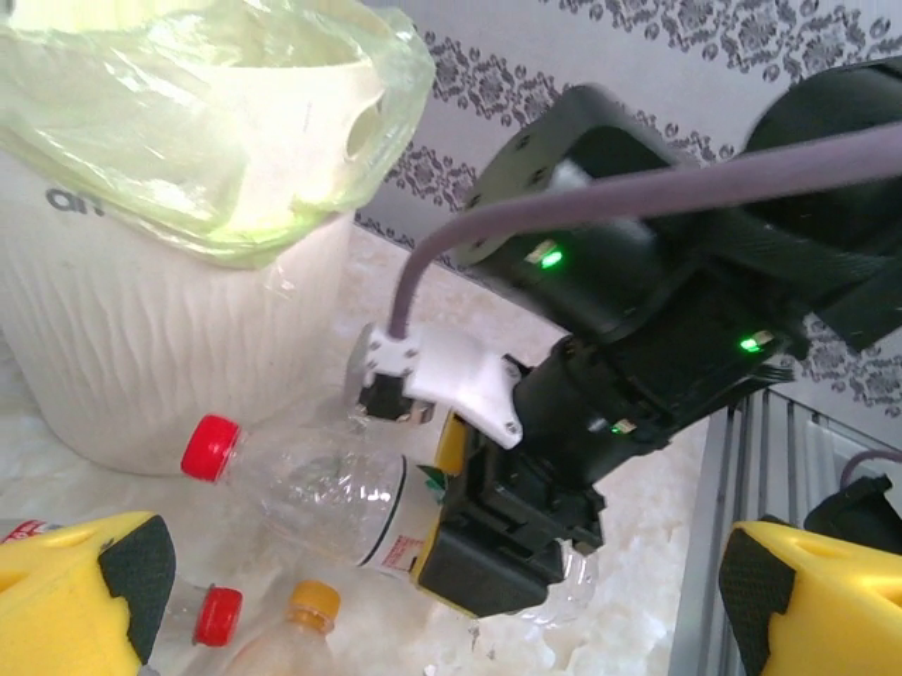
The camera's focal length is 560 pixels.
To reach the orange-capped bottle, the bin located at (141,351) would have to move horizontally in the image, toward the right.
For horizontal centring in the image, the small red cap located at (220,614) has to move to the right.
The way the bin located at (141,351) must go, vertically in the frame, to land at the orange-capped bottle is down.
